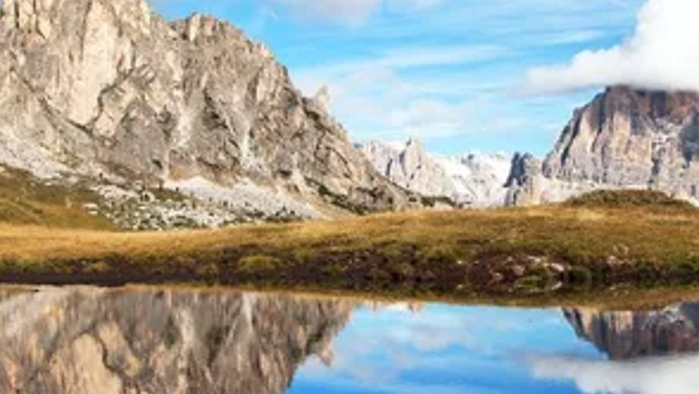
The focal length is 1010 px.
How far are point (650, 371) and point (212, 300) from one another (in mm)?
39225

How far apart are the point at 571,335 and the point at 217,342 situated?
64.1ft

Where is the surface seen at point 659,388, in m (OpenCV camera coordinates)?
(12.90, 8.00, 40.86)

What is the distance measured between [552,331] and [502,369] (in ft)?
35.5

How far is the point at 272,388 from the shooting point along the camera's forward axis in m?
45.9

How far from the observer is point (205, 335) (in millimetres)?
57716

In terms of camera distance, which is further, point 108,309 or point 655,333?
point 108,309

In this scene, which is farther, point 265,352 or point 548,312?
point 548,312

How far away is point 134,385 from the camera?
4528 cm

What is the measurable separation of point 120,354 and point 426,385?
16165mm

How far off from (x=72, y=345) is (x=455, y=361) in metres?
20.3

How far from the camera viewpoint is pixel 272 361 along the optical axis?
168 feet

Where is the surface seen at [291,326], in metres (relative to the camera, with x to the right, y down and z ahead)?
(-3.49, 7.96, 62.66)

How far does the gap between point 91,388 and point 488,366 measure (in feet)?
60.7

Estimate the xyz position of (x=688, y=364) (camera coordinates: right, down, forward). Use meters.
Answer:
(15.44, 7.68, 44.65)

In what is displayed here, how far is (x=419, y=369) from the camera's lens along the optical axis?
5027cm

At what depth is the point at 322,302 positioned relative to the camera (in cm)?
7441

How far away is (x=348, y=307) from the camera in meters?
72.5

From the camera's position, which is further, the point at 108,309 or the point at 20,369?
the point at 108,309

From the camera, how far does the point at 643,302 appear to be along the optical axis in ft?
218

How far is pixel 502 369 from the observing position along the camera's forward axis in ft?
160
